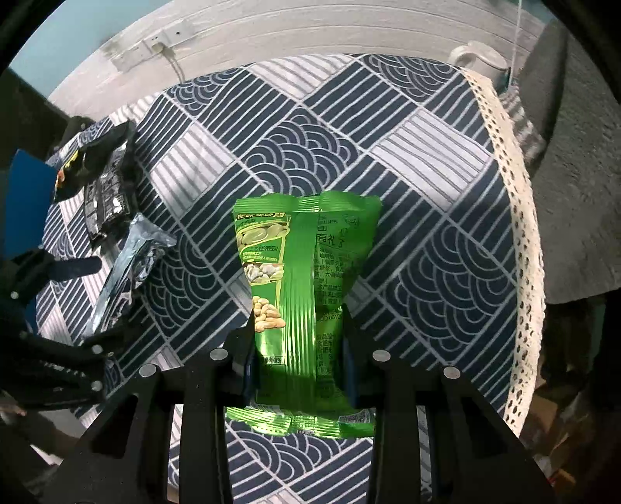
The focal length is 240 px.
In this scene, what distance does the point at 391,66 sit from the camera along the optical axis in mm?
150

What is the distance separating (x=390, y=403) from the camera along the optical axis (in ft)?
0.179

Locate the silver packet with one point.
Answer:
(128,271)

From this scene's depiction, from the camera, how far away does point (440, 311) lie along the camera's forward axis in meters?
0.122

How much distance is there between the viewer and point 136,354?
0.531ft

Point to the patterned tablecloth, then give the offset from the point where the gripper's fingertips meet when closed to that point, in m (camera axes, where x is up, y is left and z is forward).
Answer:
(427,240), offset (0.043, -0.075, 0.001)

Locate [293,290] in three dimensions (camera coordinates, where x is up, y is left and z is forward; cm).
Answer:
(-1.6, 0.3, 9.6)

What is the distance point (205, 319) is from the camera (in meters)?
0.158

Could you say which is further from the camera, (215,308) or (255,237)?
(215,308)

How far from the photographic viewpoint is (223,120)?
0.585 feet

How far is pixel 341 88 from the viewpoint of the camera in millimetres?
160

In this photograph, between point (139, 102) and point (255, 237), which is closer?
point (255, 237)

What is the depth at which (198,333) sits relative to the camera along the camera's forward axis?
0.156 meters

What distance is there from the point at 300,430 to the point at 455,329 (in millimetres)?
105

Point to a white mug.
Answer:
(477, 58)

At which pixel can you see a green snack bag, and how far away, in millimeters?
(303,279), 98 millimeters

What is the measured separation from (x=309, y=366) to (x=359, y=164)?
0.420ft

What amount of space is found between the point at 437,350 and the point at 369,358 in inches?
2.92

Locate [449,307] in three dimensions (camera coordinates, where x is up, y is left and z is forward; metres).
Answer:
(-0.034, -0.090, 0.121)

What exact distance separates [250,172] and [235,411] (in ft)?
0.516

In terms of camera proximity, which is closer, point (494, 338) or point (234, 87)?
point (494, 338)
